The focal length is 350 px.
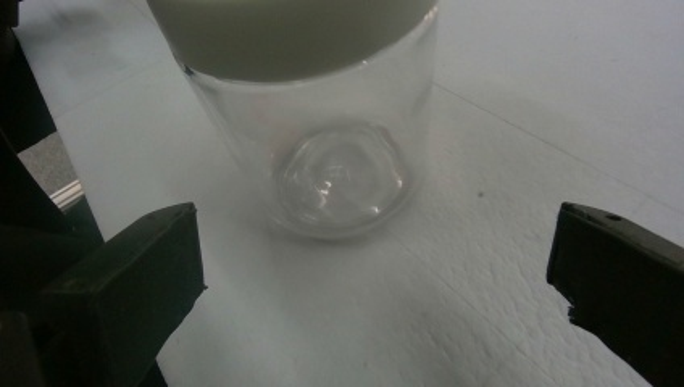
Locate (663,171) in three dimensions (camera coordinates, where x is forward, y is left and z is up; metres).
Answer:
(0.157, -0.146, 0.010)

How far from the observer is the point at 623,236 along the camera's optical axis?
0.070m

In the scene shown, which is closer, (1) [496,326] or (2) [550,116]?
(1) [496,326]

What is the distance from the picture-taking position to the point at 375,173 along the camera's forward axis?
0.182 metres

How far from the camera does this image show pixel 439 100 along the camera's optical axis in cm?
20.6

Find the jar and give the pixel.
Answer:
(323, 145)

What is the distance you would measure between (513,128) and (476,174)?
0.126 feet

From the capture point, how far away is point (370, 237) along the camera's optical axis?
0.161 metres

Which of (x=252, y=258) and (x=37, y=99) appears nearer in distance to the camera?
(x=252, y=258)

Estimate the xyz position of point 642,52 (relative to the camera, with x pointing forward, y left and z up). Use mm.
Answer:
(202, -175, 82)

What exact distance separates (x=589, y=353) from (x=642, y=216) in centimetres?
6.6

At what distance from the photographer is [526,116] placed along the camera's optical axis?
0.188 meters

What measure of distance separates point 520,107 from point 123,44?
1.046 ft

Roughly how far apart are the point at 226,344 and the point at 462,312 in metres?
0.096

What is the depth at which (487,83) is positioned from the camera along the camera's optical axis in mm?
208

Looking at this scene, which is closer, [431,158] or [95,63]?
[431,158]

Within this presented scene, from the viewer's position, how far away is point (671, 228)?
0.468 ft

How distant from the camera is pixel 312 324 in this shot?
0.143 metres
